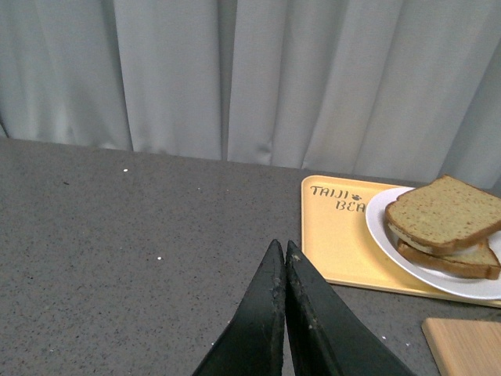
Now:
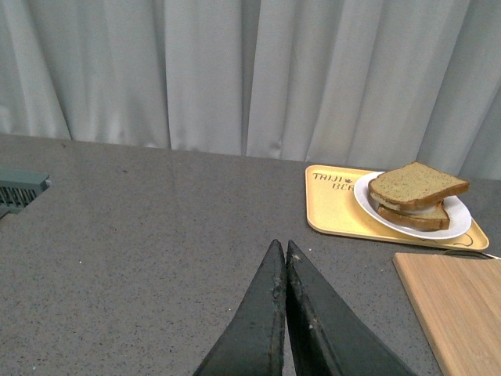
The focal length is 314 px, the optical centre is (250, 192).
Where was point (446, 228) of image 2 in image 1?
[495, 277]
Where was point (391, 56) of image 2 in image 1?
[420, 33]
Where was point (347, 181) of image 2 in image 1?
[354, 197]
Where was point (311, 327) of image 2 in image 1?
on the gripper
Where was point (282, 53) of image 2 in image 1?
[272, 28]
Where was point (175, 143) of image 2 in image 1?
[138, 144]
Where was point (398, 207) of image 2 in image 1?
[429, 250]
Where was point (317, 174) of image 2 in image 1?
[316, 187]
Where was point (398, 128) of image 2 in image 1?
[422, 130]
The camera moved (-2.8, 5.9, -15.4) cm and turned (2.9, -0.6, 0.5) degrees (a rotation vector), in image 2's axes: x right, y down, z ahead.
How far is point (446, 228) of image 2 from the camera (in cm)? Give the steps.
Match in image 1: (495, 277)
Lens distortion: small
With the camera's turn undone = (495, 277) rotated by (-2.9, 0.6, -0.5) degrees = (505, 293)
Parallax in y = 293 - 228 = 65 px
Pixels from centre = 293 - 192 = 101 px
Depth = (focal length * move down - pixels from centre * move ahead) / parallax = (314 * 5.9 - 101 * (-15.4)) / 65 = (1852.6 - (-1555.4)) / 65 = 3408 / 65 = 52.4 cm
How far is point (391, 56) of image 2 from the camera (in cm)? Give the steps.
Match in image 1: (420, 33)
Lens distortion: small
With the camera's turn undone = (420, 33) rotated by (-2.9, 0.6, -0.5) degrees = (419, 50)
Parallax in x = 419 - 391 = 28 px
Pixels from centre = 419 - 250 = 169 px
Depth = (focal length * move right - pixels from centre * move ahead) / parallax = (314 * (-2.8) - 169 * (-15.4)) / 28 = (-879.2 - (-2602.6)) / 28 = 1723.4 / 28 = 61.6 cm
